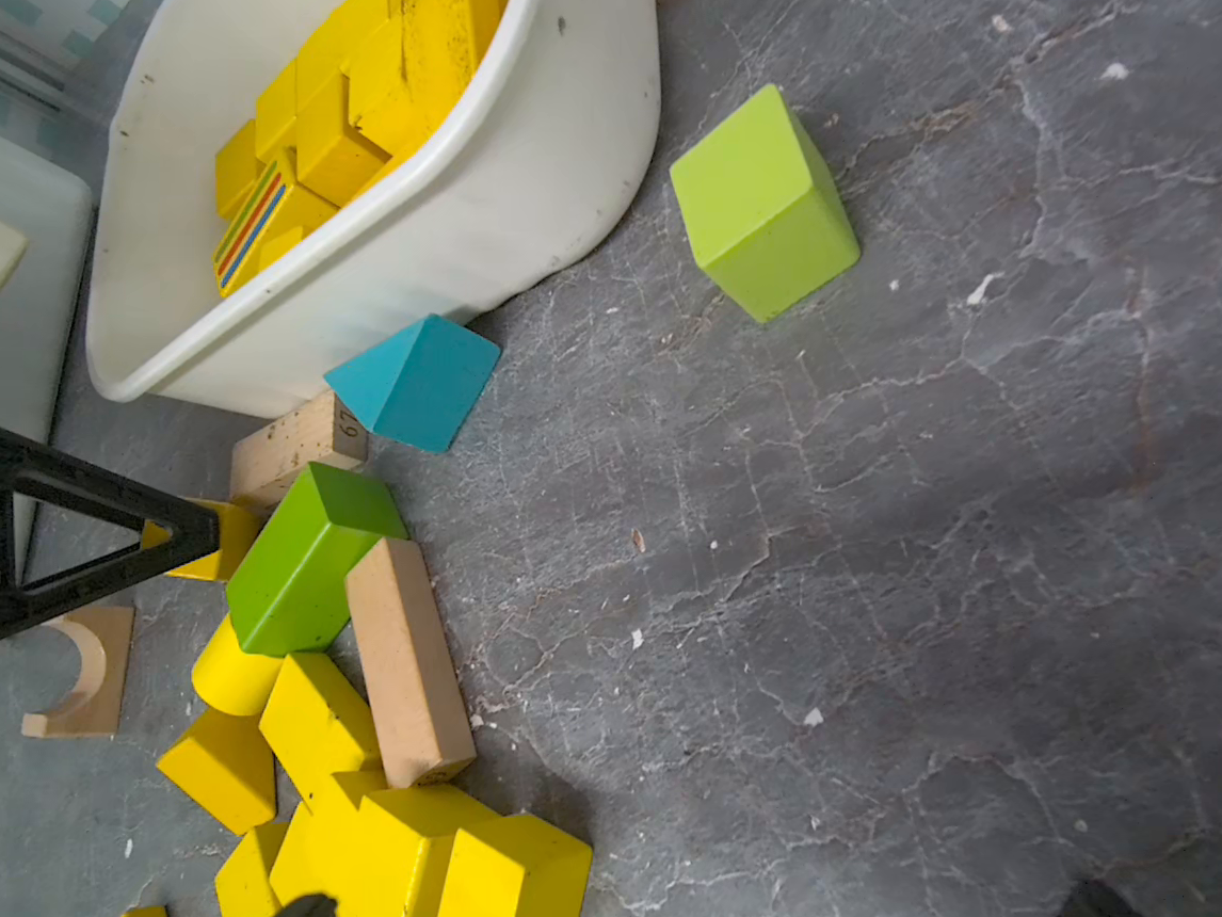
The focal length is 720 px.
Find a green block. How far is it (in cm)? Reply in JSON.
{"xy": [758, 199], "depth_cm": 15.6}
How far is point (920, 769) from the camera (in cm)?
14.8
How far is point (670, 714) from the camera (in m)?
0.184
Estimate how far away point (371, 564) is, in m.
0.238
